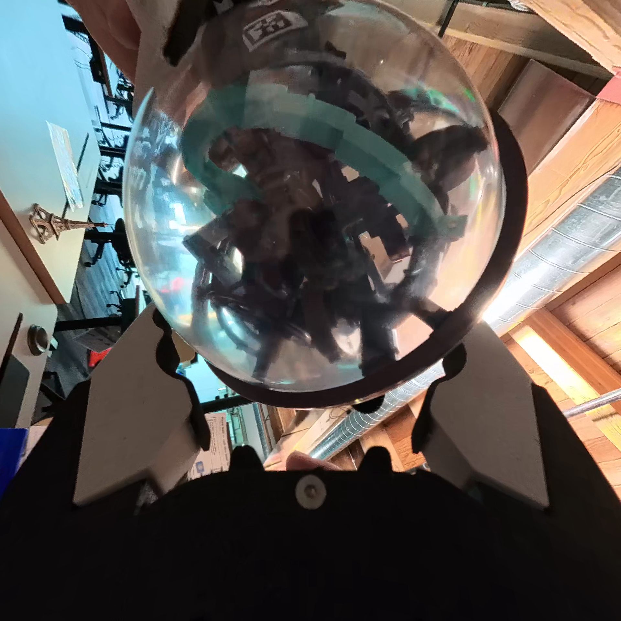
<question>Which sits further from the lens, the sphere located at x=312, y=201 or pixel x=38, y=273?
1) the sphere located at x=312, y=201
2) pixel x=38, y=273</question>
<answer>2)</answer>
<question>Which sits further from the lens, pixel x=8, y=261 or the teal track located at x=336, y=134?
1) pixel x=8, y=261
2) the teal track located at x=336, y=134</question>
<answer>1)</answer>
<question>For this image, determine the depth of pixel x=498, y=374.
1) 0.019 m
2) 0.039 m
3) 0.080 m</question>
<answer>3)</answer>
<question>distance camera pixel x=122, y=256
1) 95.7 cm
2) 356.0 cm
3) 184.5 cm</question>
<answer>2)</answer>
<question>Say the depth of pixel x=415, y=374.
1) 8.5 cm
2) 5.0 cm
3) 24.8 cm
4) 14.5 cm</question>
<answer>1)</answer>
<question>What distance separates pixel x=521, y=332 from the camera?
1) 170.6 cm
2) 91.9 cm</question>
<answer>1)</answer>
